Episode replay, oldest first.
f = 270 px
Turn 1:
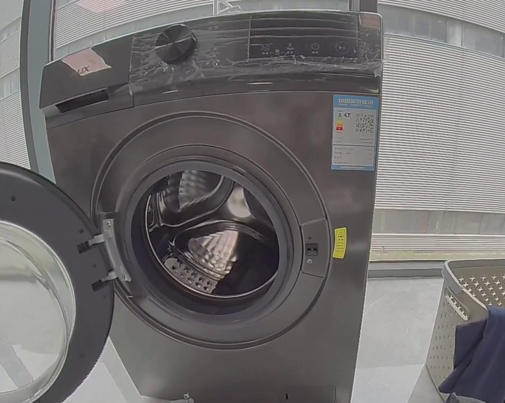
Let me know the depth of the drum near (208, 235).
Around 79.6 centimetres.
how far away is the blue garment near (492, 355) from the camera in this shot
Around 33.8 centimetres.
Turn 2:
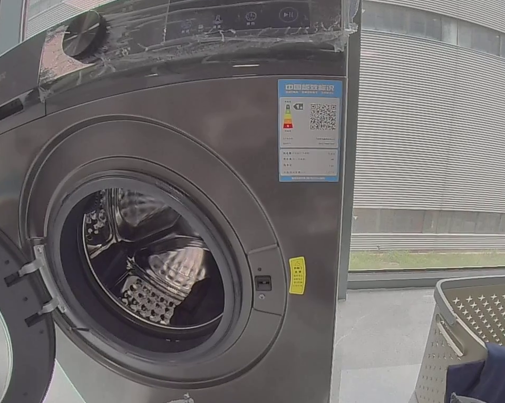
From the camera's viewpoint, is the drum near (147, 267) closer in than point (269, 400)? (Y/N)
N.
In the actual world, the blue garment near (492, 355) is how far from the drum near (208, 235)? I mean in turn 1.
Around 76.8 centimetres.
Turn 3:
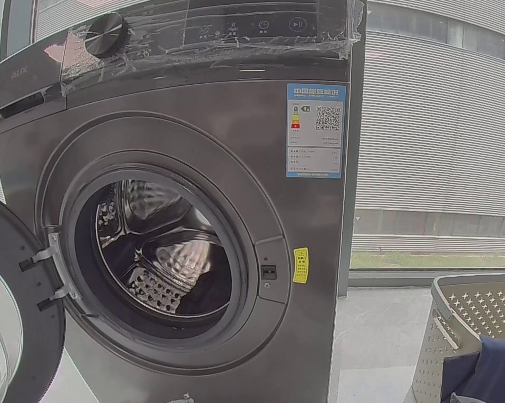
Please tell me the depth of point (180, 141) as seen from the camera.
Around 35.9 centimetres.
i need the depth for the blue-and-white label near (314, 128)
Around 31.8 centimetres.
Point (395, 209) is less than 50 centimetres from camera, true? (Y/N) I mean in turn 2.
N.
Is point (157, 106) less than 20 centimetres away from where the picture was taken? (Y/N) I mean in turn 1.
N.
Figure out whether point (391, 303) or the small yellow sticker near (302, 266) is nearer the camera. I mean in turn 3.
The small yellow sticker near (302, 266).
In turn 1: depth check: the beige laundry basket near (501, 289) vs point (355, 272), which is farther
The beige laundry basket near (501, 289).
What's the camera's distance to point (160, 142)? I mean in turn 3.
Around 36.7 centimetres.
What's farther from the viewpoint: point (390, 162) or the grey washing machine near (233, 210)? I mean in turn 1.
Point (390, 162).
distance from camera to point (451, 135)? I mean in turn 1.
Around 103.2 centimetres.
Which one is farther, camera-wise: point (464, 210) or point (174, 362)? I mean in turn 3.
Point (464, 210).
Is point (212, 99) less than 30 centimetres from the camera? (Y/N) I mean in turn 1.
N.
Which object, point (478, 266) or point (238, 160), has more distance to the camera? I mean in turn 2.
Point (478, 266).
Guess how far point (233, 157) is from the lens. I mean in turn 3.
Around 35.0 centimetres.
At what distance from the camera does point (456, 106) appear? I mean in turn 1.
Around 99.4 centimetres.
